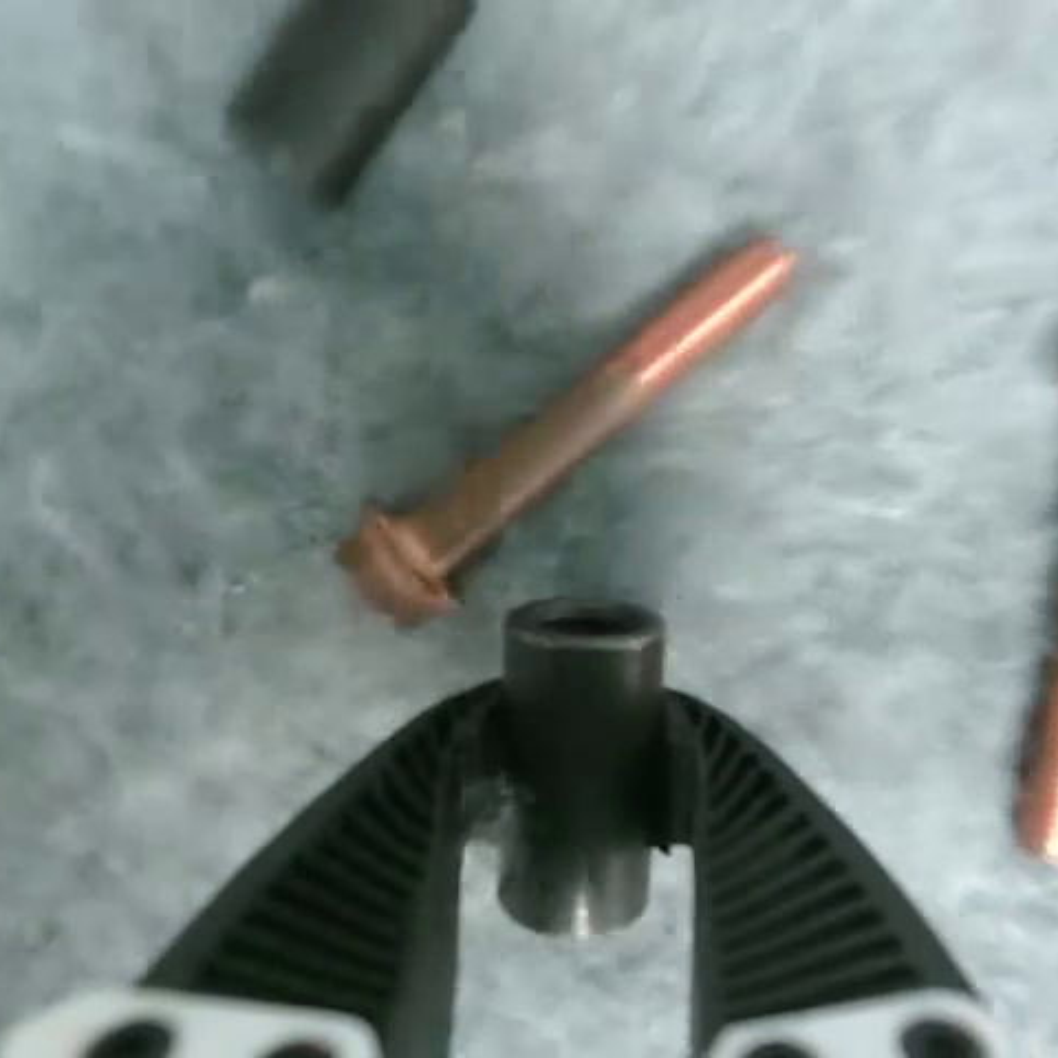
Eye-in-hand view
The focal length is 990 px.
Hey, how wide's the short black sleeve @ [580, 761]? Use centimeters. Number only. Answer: 1.9
